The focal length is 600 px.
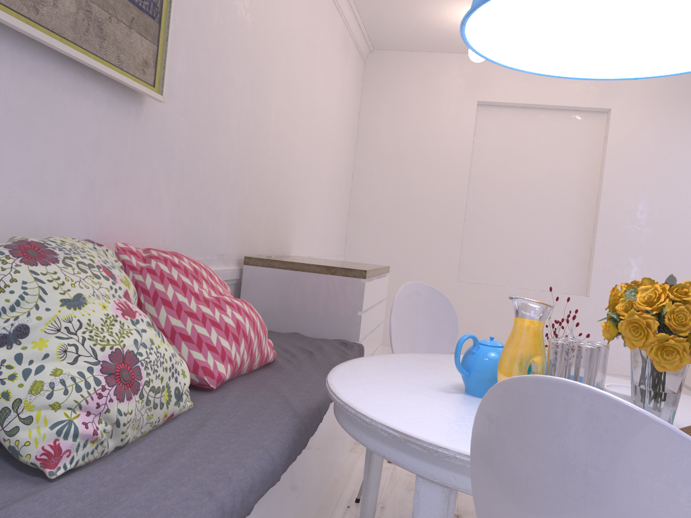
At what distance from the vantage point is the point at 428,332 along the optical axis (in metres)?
2.48

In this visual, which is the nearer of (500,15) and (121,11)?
(500,15)

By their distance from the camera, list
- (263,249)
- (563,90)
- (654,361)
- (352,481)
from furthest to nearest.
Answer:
1. (563,90)
2. (263,249)
3. (352,481)
4. (654,361)

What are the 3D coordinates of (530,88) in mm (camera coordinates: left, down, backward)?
(-1771, -1642, -5743)

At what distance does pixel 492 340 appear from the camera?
1.50 metres

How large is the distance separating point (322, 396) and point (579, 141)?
4797 millimetres

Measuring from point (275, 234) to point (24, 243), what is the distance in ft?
8.04

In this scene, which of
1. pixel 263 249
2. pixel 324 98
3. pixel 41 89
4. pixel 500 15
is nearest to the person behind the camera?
pixel 500 15

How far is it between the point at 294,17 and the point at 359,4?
4.82ft

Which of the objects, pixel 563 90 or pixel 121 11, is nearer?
pixel 121 11

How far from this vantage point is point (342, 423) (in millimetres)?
1362

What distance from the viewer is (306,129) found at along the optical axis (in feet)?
13.8

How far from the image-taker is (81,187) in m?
1.82

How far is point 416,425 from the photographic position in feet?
3.88

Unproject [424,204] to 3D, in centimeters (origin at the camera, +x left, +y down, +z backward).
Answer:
(-78, -55, -594)

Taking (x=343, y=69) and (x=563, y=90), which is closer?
(x=343, y=69)

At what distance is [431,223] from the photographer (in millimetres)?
5933

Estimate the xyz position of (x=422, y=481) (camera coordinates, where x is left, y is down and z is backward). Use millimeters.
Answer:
(-145, 420, -1127)

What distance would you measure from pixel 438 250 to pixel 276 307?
311 centimetres

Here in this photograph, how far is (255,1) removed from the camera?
9.91ft

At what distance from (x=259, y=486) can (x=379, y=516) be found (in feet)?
3.44

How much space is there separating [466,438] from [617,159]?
204 inches

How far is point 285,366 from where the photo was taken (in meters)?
2.22
